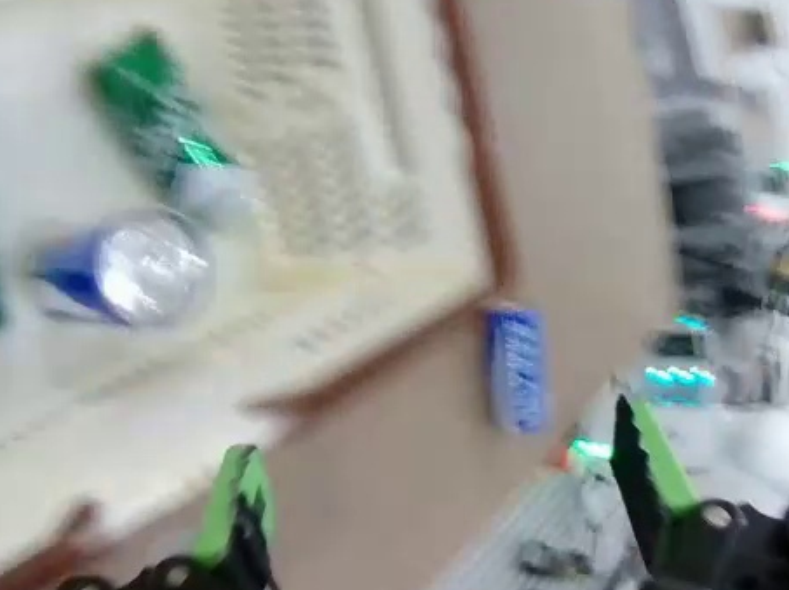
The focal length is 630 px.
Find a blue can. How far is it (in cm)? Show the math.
Position in the image: (521, 409)
Edges: (488, 372), (543, 366)
Span in the image = √((543 − 488)² + (372 − 366)²) = 55 px
Physical span ≈ 5.8 cm
Distance = focal length × physical span / span in the image = 630 × 5.8 / 55 = 66.4 cm
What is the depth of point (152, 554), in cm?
36.5
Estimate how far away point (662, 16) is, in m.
3.73
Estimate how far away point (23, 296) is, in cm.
31.6
